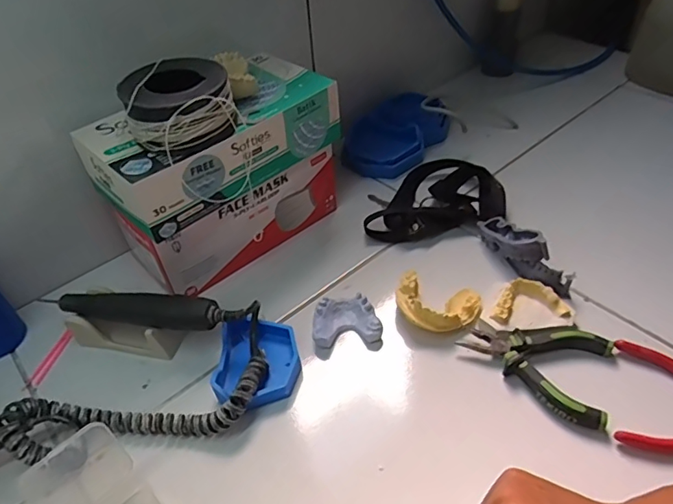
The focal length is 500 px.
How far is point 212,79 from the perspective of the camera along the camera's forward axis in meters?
0.396

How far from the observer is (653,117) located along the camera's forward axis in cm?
71.6

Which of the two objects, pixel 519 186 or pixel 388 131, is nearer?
pixel 388 131

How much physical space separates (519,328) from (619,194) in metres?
0.611

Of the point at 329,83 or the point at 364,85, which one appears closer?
the point at 329,83

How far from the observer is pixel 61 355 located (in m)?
0.448

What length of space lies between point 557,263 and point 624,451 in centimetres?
83.1

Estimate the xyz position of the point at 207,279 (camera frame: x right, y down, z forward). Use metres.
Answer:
(-0.123, 0.026, 0.483)

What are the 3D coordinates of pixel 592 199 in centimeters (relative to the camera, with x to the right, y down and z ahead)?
(48.3, -9.8, 95.1)

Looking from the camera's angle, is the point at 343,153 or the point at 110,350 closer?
the point at 110,350

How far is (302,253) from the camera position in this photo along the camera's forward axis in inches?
22.33

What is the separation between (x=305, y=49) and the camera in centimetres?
56.5

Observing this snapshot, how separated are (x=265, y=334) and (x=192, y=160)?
160 mm

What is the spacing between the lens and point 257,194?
1.535 ft

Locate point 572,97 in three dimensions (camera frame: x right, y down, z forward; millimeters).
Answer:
(382, -250, 816)

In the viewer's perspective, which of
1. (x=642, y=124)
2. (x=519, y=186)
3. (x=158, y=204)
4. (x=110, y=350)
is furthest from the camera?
(x=519, y=186)

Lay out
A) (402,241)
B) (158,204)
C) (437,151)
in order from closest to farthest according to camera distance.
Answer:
(158,204) < (402,241) < (437,151)

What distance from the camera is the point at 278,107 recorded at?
44.3 centimetres

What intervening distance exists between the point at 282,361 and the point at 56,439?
0.182 metres

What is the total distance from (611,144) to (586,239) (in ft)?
0.903

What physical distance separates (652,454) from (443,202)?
28.9 centimetres

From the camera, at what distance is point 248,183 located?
0.446 meters

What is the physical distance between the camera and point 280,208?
1.632 feet
